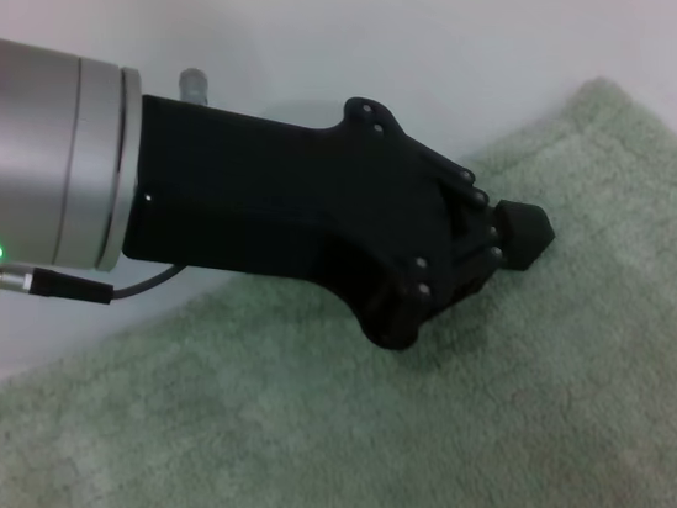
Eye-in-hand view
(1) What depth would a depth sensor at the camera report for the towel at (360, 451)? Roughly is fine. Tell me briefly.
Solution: Estimated at 0.23 m.
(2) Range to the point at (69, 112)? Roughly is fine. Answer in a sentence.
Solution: It's about 0.18 m away.
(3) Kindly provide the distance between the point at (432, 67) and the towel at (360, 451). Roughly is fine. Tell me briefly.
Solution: Just about 0.17 m.
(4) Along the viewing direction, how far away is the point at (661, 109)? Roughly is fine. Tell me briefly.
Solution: Roughly 0.30 m from the viewpoint.
